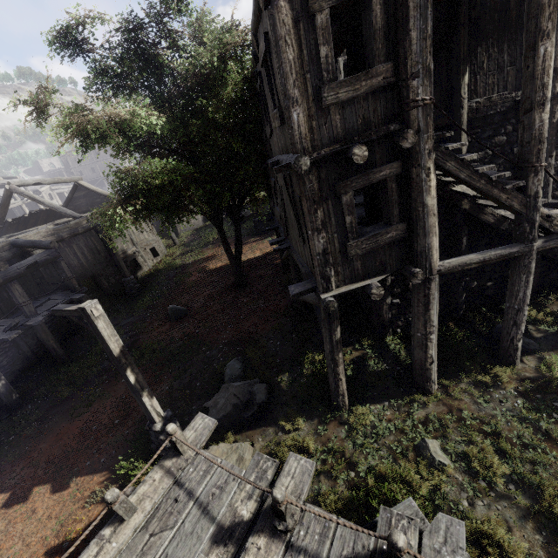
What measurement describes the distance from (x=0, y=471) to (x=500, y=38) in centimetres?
1832

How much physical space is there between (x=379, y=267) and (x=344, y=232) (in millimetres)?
1168

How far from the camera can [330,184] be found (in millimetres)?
5426

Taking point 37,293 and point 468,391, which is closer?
point 468,391

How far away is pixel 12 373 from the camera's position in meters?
13.1

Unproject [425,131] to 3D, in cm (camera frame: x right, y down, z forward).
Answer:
(264, -267, 505)

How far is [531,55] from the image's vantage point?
4.91 m

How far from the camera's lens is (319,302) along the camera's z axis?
6.27m

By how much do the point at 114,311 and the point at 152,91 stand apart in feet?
39.6

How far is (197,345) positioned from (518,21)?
13.7m

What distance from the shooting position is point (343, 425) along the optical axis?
7.12 metres

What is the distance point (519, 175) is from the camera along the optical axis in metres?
5.77

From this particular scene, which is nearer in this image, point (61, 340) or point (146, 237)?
point (61, 340)

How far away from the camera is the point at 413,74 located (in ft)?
15.5

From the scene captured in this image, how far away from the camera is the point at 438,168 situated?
18.4ft

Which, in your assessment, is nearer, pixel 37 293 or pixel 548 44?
pixel 548 44

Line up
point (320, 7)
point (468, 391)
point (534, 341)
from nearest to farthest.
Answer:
point (320, 7) < point (468, 391) < point (534, 341)

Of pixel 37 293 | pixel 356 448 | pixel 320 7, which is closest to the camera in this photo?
pixel 320 7

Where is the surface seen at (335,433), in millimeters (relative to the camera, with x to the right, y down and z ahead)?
(1409, 3876, 6988)

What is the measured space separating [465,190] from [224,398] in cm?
888

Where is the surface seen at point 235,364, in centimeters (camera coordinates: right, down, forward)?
(-154, 303, 995)

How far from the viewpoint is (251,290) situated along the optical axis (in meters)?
14.8

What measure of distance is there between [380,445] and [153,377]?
8.43 m
